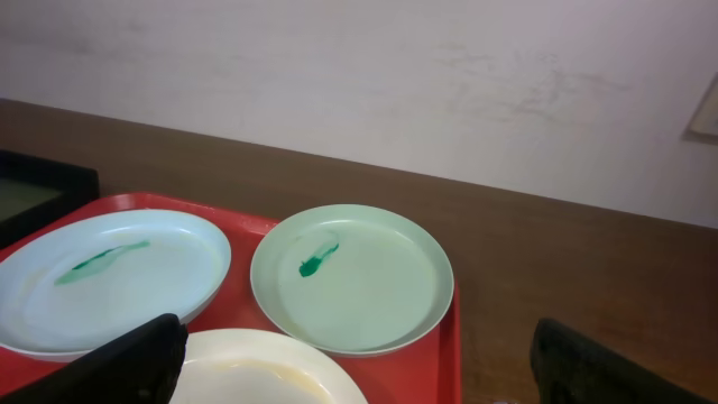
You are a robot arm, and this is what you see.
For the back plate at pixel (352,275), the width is 7.4 in.
